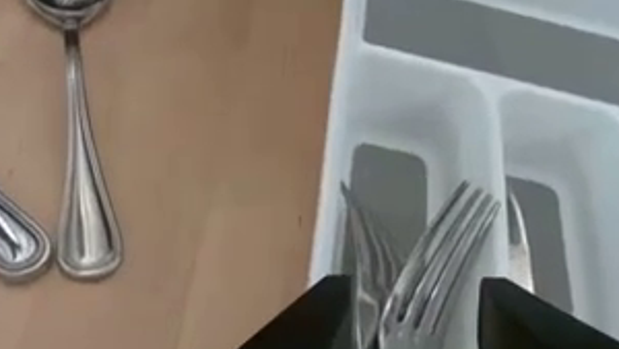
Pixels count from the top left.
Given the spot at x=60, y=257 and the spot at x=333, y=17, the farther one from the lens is the spot at x=333, y=17.
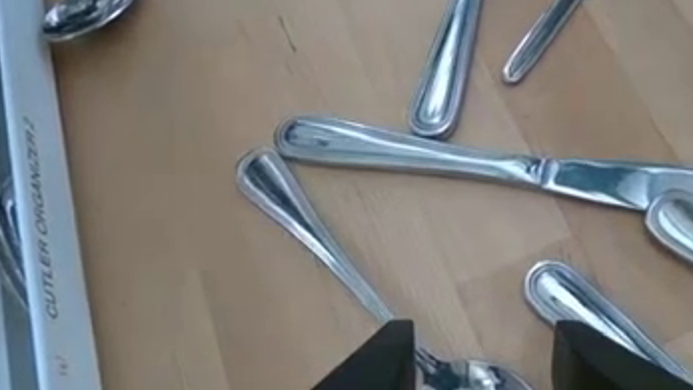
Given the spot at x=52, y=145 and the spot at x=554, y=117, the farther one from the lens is the spot at x=52, y=145.
